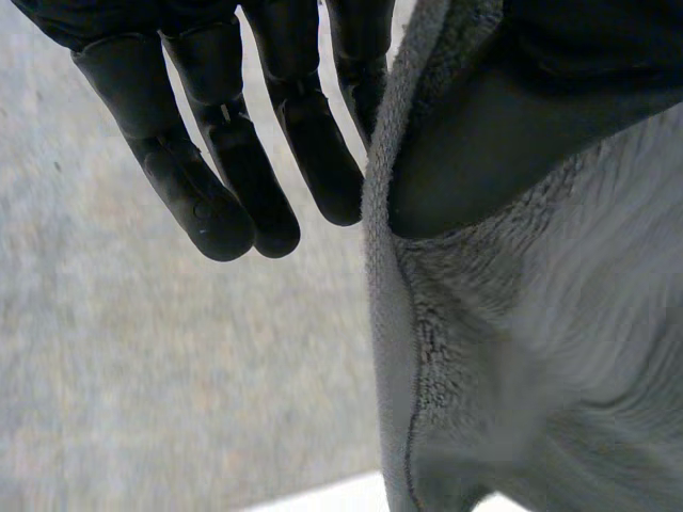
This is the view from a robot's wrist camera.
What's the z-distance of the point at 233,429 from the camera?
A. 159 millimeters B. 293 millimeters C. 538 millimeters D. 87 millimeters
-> C.
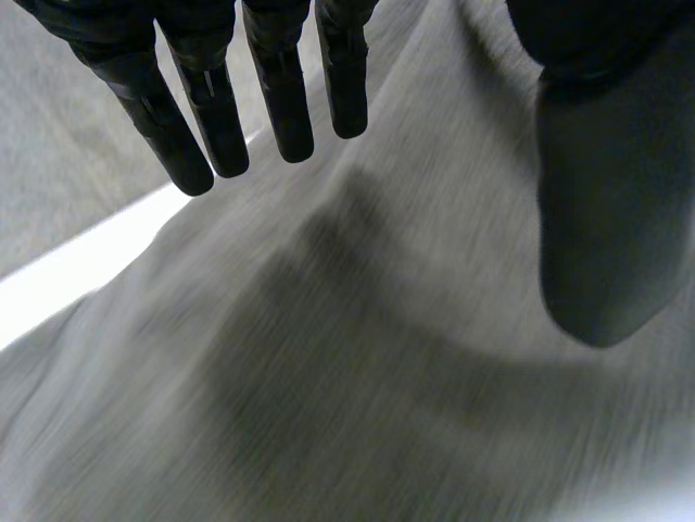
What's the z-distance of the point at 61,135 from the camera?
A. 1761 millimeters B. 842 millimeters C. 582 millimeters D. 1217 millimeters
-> C.
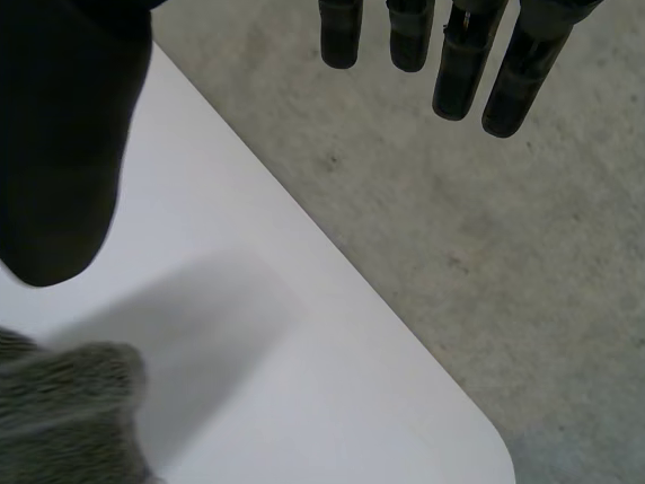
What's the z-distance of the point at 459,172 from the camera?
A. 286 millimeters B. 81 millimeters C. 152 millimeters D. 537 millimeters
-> D.
